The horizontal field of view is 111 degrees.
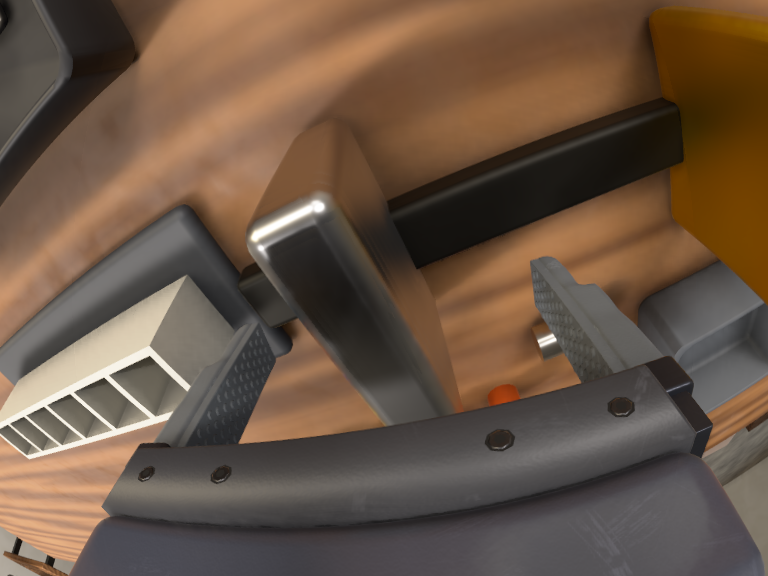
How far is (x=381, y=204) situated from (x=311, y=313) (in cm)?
6.7

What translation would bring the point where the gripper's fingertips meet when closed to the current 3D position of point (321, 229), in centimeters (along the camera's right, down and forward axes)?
(-1.7, -2.3, -7.3)

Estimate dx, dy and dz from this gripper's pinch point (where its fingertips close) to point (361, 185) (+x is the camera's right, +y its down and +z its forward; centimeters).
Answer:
(-1.1, -4.2, -3.6)

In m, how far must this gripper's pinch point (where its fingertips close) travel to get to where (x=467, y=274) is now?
0.063

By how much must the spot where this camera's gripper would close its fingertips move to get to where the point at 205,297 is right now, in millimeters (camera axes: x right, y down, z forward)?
(-93, -6, 28)

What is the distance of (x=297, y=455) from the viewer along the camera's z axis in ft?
0.215

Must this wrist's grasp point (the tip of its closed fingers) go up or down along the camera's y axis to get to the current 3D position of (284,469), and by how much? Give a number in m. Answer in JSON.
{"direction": "down", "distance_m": 0.021}

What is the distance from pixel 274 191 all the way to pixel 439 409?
0.269ft

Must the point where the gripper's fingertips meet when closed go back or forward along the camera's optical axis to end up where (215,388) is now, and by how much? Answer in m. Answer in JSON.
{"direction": "back", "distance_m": 0.036}

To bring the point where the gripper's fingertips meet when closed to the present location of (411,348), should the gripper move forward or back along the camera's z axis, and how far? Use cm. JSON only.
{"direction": "back", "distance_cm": 4.9}

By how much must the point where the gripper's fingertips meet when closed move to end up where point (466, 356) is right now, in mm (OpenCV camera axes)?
(46, 32, 82)

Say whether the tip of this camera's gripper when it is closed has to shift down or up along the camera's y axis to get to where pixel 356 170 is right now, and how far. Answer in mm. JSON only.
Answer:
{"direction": "up", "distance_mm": 48}

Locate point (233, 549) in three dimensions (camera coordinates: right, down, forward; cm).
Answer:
(-2.3, 3.9, 4.8)

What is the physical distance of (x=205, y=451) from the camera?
0.072 m

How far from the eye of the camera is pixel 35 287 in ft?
0.607

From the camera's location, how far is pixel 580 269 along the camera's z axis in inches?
8.05

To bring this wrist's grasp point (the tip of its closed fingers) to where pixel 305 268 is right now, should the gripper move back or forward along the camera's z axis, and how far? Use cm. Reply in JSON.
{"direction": "back", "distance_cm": 6.8}

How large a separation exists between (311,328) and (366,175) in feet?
0.219

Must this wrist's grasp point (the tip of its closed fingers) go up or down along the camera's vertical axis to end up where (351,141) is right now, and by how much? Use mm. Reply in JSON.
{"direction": "up", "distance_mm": 64}

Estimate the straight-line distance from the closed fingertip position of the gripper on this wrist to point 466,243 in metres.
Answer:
0.046
